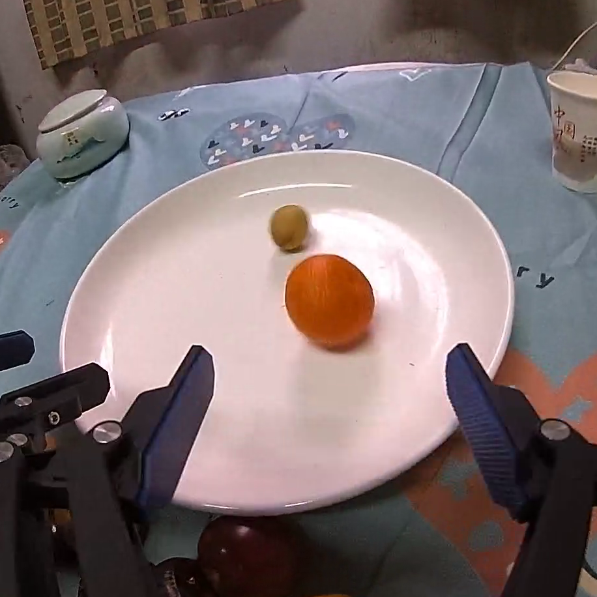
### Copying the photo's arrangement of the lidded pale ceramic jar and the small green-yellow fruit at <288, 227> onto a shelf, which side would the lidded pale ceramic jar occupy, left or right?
Left

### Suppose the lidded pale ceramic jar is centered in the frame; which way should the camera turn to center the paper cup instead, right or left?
Right

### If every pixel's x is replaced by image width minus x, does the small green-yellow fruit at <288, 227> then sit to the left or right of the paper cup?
Right

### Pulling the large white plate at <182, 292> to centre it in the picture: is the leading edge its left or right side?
Right

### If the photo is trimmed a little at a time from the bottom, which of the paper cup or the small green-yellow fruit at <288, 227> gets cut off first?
The small green-yellow fruit

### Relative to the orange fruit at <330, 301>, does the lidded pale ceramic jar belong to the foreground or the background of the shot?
The background

